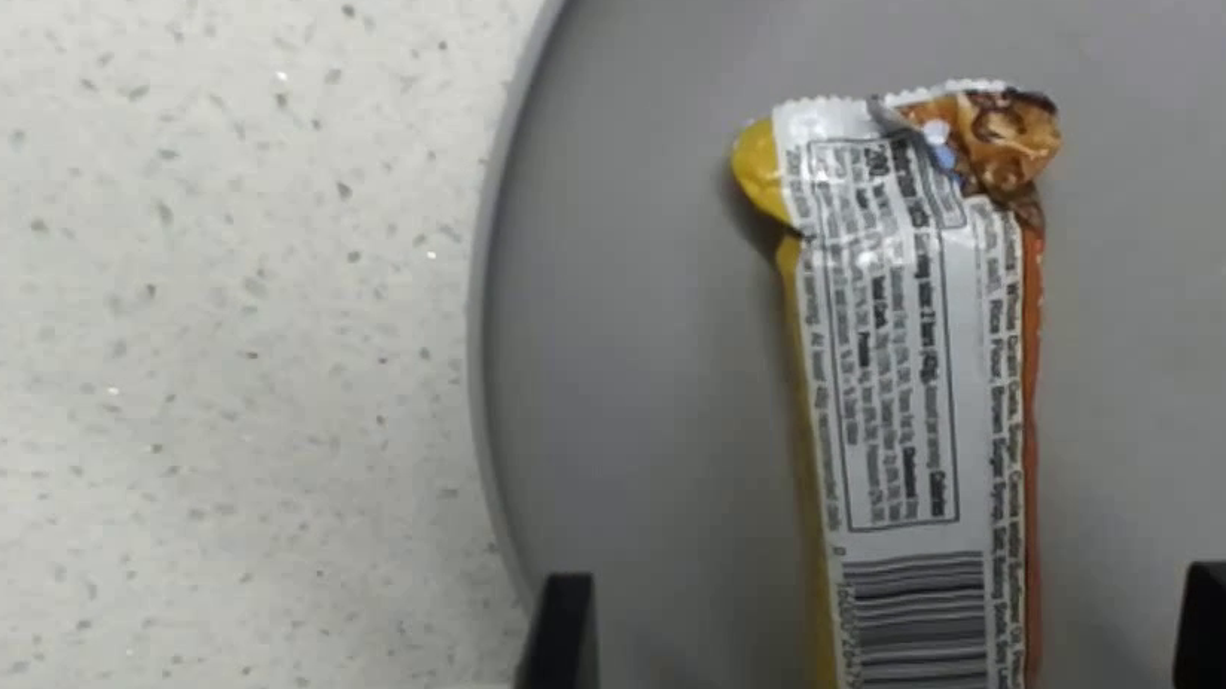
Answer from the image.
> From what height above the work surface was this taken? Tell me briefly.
The camera is at 20.1 centimeters.
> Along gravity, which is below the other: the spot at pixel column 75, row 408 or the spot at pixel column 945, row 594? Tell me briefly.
It's the spot at pixel column 75, row 408.
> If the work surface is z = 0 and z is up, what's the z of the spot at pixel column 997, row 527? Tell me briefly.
Its height is 2.9 centimeters.
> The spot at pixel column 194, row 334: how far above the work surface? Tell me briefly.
It's 0.0 centimeters up.
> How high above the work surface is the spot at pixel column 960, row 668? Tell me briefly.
Its height is 2.9 centimeters.
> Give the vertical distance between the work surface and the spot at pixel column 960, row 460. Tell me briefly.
It's 3.1 centimeters up.
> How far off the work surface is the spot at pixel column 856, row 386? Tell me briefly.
Its height is 3.0 centimeters.
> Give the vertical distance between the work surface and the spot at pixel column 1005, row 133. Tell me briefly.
It's 1.8 centimeters up.
